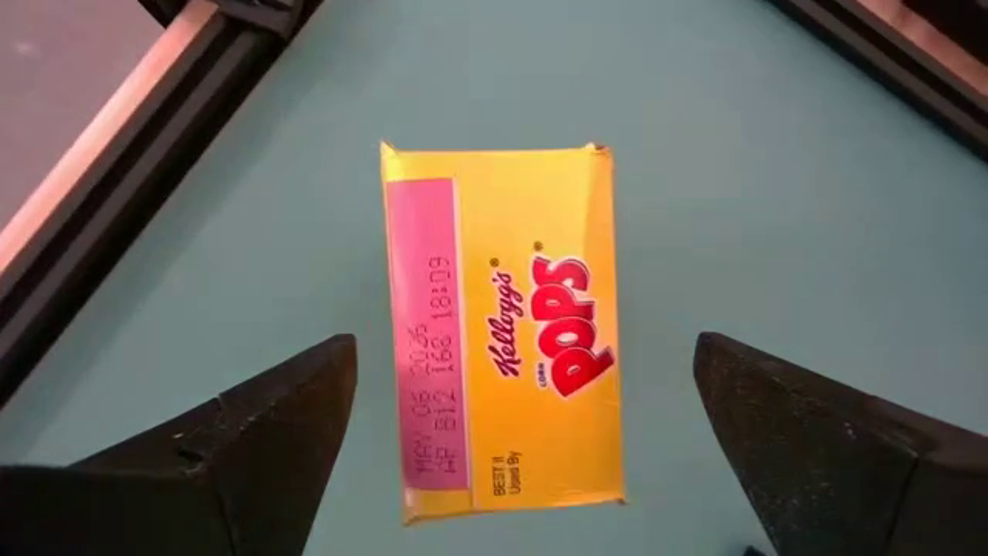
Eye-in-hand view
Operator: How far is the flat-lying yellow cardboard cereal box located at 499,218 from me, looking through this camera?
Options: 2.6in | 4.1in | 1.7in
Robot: 4.1in
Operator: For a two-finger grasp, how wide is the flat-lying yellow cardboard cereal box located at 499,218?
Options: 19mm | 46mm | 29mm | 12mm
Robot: 46mm
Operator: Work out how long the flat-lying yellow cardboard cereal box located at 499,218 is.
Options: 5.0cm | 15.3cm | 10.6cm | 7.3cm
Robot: 7.3cm
